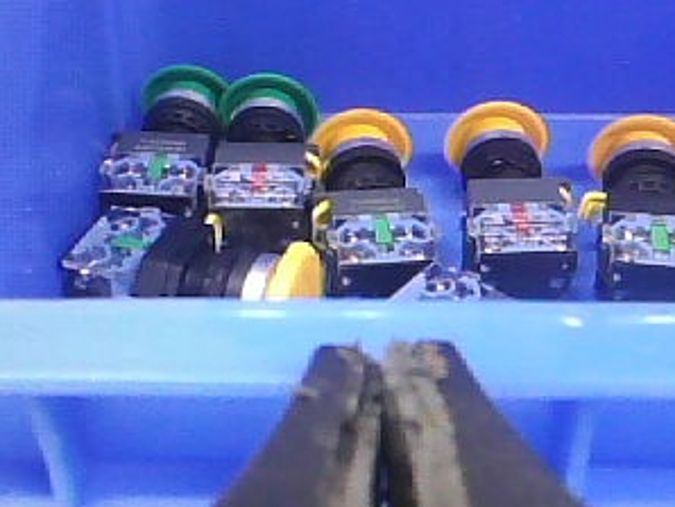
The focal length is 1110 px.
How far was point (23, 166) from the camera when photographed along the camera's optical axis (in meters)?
0.329

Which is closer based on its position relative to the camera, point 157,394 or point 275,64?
point 157,394

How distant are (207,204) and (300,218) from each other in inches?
1.25

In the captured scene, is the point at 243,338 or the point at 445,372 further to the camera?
the point at 243,338

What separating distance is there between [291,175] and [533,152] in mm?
87

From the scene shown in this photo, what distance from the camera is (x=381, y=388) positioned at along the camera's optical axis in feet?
0.382

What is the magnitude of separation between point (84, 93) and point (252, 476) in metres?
0.309

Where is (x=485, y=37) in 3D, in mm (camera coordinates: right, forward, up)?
(59, 439, 86)

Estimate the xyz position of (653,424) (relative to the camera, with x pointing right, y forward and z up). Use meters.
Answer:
(0.043, 0.153, -0.023)

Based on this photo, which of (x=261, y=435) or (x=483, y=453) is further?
(x=261, y=435)

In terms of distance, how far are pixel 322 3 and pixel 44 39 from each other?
126mm

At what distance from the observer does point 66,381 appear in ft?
0.460

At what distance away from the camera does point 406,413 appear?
0.106 metres

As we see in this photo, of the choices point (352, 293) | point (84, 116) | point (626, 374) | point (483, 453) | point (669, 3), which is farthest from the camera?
point (669, 3)

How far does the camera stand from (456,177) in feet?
1.408

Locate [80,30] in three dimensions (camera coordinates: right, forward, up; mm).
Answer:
(-87, 379, 76)

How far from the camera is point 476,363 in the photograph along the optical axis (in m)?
0.142

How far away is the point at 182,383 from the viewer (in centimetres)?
14.0

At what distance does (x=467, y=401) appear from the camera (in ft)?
0.357

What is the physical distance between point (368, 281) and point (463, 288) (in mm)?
30

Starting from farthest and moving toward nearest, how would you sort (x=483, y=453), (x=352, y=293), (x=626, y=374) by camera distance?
(x=352, y=293), (x=626, y=374), (x=483, y=453)

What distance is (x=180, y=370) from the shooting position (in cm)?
14.0

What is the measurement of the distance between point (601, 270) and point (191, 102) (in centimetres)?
16.3
